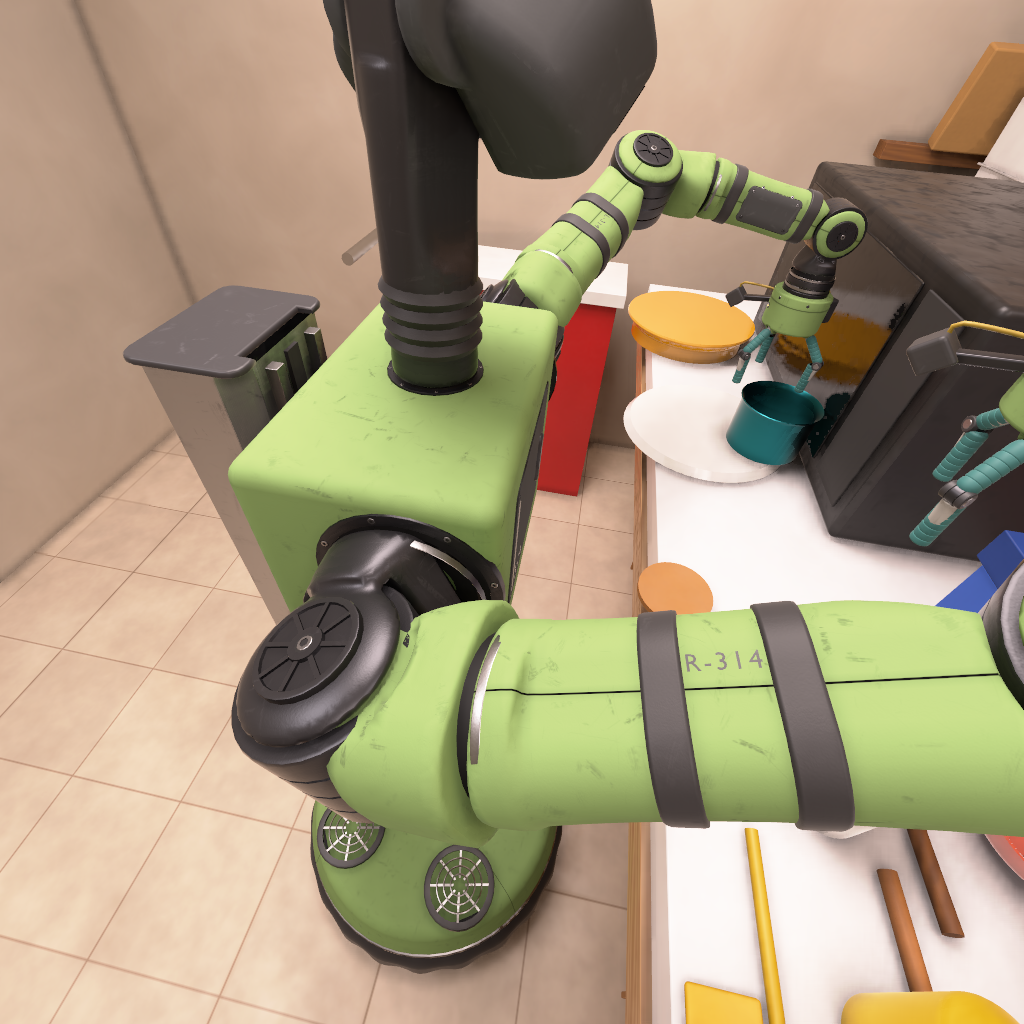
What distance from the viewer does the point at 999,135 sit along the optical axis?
4.385ft

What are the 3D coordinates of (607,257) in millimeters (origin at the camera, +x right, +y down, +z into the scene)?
(114, -303, 591)

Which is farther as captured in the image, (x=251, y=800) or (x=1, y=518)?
(x=1, y=518)

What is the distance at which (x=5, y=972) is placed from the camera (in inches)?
40.06

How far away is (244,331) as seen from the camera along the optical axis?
35.7 centimetres

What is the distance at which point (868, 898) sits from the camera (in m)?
0.449

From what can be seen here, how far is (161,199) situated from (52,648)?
1.714 meters

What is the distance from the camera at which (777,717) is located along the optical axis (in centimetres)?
16.4

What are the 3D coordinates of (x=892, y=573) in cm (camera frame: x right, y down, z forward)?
(55.6, 9.0, 72.4)

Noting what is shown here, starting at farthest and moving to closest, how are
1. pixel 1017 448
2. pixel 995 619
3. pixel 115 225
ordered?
pixel 115 225 → pixel 1017 448 → pixel 995 619

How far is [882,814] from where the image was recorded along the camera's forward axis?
15.3 cm

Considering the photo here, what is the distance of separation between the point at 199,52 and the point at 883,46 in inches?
80.53

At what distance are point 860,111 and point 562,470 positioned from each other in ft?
4.593

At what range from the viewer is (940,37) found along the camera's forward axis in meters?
1.299

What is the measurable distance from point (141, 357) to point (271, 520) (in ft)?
0.484

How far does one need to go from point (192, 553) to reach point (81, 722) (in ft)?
1.987

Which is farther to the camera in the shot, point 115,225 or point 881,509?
point 115,225

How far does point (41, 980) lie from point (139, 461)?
1727 mm

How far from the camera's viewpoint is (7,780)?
1.258 m

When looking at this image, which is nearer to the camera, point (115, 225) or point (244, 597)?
point (244, 597)

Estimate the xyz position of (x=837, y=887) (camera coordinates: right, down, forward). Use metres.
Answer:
(0.298, 0.343, 0.453)

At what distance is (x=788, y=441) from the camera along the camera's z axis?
0.818m

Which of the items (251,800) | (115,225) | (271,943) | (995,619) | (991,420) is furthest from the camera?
(115,225)
